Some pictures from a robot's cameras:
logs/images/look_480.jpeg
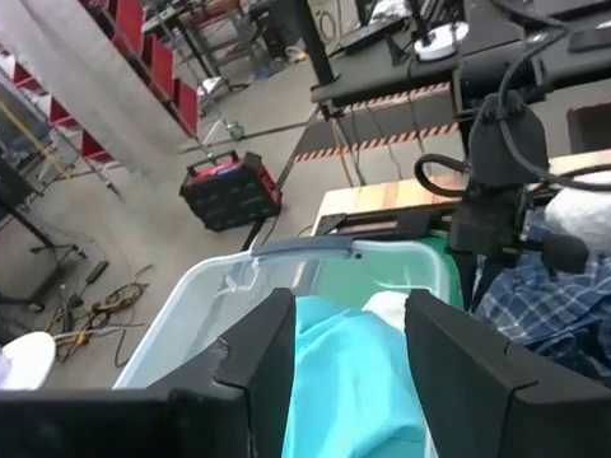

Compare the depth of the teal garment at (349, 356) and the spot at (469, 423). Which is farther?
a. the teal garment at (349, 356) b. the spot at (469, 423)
a.
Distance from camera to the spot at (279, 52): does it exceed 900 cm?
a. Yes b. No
b.
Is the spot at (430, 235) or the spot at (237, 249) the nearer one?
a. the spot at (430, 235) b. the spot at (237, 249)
a.
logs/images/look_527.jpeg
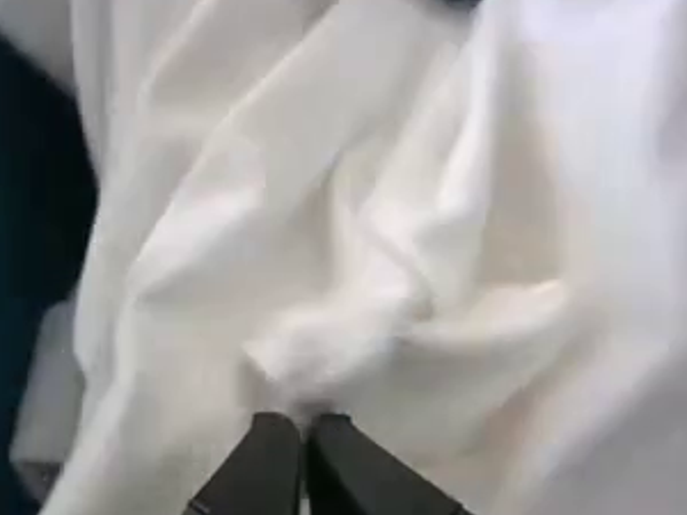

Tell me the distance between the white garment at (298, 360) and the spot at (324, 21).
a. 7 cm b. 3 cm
a.
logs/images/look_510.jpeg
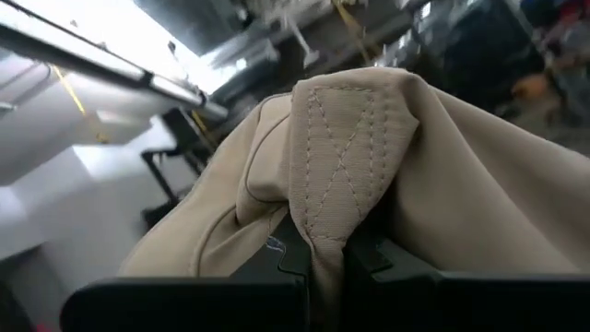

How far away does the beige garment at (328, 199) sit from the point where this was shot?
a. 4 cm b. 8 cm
b.
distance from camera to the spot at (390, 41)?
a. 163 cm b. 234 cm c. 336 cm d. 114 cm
c.
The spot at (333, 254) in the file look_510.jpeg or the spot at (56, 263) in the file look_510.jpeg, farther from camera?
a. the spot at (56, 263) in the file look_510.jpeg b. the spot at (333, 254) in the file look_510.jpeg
a.
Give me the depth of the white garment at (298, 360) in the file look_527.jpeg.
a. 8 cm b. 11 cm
b.
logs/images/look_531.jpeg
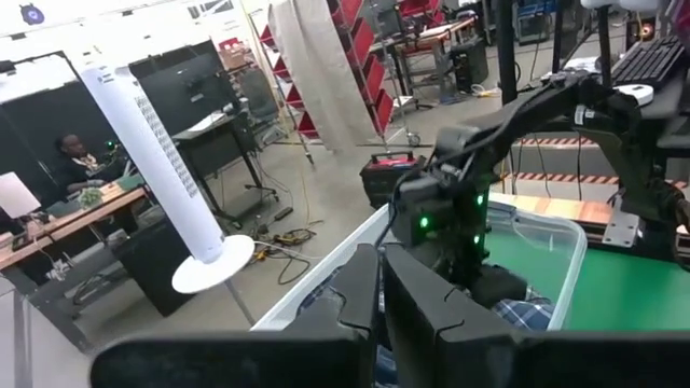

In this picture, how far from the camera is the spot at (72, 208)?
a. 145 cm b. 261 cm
b.
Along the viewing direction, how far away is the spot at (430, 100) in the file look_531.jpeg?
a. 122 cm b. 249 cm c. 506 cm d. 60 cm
c.
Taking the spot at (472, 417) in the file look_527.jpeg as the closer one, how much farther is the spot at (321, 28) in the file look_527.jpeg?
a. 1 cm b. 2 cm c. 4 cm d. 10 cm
b.
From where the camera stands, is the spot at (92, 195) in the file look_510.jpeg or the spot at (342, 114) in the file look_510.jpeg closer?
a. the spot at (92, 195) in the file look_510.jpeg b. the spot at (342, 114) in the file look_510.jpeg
b.
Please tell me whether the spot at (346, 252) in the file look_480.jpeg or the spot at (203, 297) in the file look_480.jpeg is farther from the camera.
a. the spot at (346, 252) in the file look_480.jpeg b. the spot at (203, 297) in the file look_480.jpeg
b.
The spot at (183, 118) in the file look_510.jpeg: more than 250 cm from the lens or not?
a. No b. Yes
b.
